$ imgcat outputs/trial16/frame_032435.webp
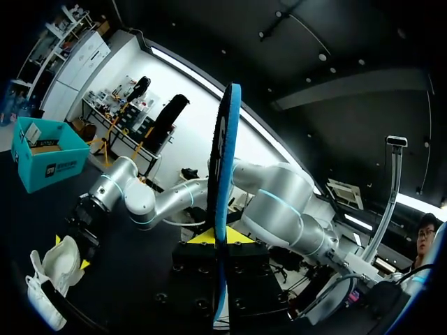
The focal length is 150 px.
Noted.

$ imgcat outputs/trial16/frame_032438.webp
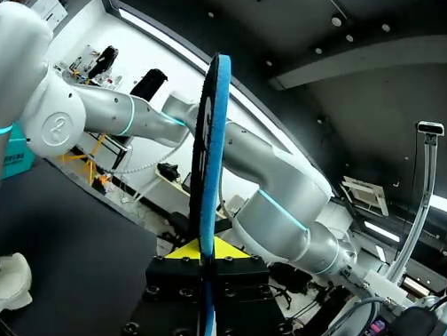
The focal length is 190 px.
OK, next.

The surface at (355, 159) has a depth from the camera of 3.48 m.
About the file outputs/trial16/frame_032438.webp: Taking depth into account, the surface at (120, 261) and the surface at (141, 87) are 1.98 m apart.
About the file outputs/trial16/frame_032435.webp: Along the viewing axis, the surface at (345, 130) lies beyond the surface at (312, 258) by 1.73 m.
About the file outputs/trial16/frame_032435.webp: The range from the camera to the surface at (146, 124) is 2.41 m.
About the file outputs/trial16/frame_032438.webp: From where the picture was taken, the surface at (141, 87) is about 1.91 m away.
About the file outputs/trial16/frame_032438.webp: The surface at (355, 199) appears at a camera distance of 3.42 m.
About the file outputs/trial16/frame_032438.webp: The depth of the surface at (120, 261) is 0.52 m.
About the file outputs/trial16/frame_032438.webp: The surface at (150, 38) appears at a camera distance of 2.67 m.
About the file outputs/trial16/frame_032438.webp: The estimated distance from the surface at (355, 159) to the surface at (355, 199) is 0.89 m.
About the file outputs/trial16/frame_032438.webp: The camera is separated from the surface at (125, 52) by 2.55 m.
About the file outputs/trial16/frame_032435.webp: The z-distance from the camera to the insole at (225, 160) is 0.08 m.
